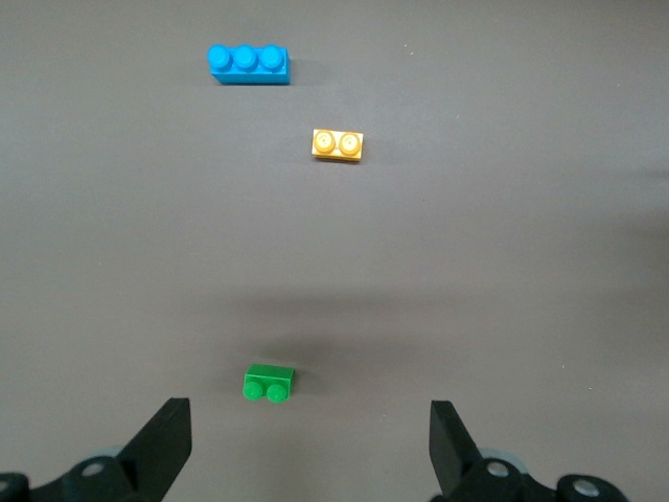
Q1. What is the two-direction offset between the gripper axis and the blue brick located at x=245, y=63? Reply in plain English.
A1. Go 10.0 cm left and 26.2 cm up.

Q2. Which way and how far, on each of its three axes, should the hand travel to reach the yellow block? Reply in plain English.
A2. Approximately 1.0 cm right, 16.7 cm up and 35.0 cm forward.

Q3. how far sideways is the green two-stud brick located at x=268, y=381 from the tool tip
Reply in plain English.
A3. It's 8.4 cm left.

Q4. how far do the fingers have to go forward to get to the green two-stud brick located at x=268, y=381
Reply in plain English.
A4. Something like 37.0 cm.

Q5. In the approach direction, what's the distance between the fingertips and the blue brick located at x=245, y=63? Reply in plain English.
A5. That'd be 33.8 cm.

